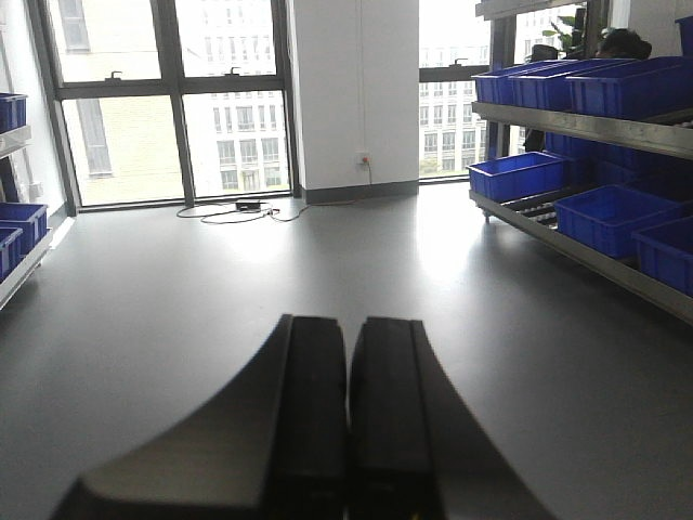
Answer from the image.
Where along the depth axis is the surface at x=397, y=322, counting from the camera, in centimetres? approx. 11.1 centimetres
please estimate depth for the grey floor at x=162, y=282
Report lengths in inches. approx. 100.1 inches
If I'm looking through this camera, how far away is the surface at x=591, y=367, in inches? approx. 68.1 inches
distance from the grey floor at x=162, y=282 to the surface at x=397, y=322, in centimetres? approx. 258.2 centimetres
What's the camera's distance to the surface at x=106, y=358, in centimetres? approx. 191.7 centimetres
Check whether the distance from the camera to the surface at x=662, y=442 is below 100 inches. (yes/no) yes
